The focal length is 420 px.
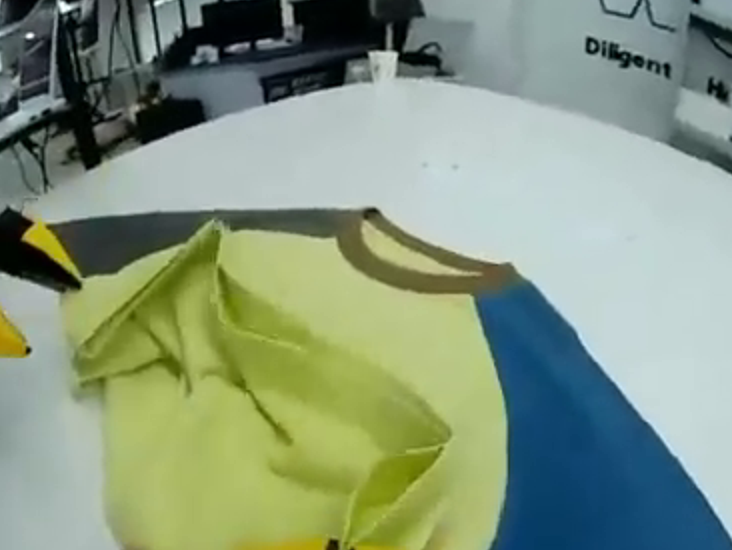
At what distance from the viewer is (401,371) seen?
0.211 meters

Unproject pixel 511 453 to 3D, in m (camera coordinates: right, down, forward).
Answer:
(0.067, 0.077, 0.171)

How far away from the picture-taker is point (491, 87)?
7.500 feet

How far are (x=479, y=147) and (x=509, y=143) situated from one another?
62 millimetres

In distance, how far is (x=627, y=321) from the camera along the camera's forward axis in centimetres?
25.0

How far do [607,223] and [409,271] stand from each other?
0.756ft

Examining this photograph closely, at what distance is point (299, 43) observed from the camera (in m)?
2.757

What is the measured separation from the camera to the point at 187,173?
0.496m

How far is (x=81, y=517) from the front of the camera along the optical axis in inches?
5.48

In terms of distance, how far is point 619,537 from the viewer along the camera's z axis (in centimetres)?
13.2

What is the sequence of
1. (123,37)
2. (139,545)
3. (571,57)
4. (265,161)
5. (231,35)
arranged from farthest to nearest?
(123,37)
(231,35)
(571,57)
(265,161)
(139,545)

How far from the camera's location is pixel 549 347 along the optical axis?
0.225 meters

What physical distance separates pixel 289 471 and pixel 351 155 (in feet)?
1.358

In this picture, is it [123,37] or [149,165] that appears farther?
[123,37]

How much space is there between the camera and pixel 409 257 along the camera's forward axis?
298mm

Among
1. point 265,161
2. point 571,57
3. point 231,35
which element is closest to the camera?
point 265,161

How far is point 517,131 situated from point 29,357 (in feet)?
2.259

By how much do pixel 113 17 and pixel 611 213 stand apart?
6613 millimetres

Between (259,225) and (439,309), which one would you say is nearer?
(439,309)

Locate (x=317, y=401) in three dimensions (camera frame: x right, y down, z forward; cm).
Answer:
(-2.1, 5.3, 17.4)

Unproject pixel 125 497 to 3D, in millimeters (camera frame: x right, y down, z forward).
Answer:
(-107, 95, 147)

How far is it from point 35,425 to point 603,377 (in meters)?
0.332

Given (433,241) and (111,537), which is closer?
(111,537)
